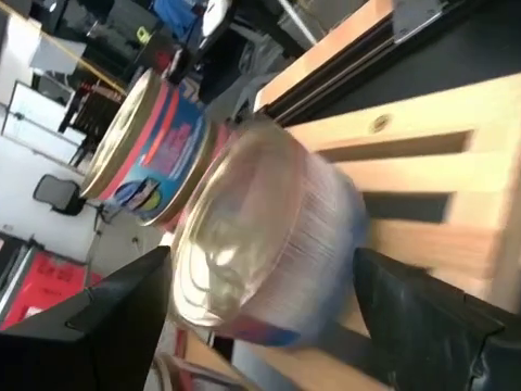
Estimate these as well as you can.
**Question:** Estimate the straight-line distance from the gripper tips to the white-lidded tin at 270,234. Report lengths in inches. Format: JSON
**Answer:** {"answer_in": 0.5}

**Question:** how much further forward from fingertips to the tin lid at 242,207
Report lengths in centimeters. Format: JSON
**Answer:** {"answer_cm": 2.8}

